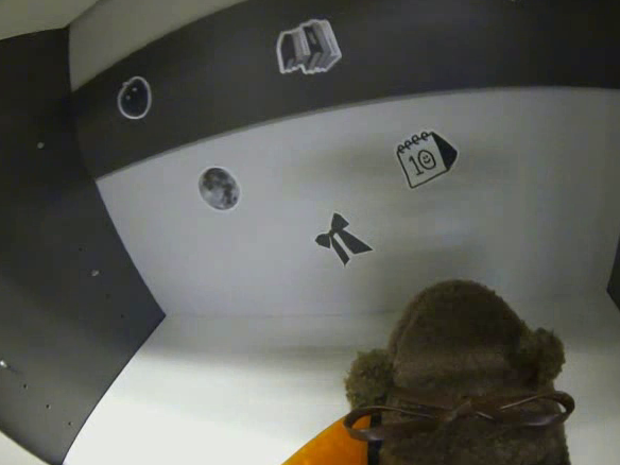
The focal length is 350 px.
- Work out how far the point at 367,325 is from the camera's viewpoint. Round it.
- 12 inches
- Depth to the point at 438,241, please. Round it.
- 10 inches
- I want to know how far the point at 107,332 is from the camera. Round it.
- 12 inches
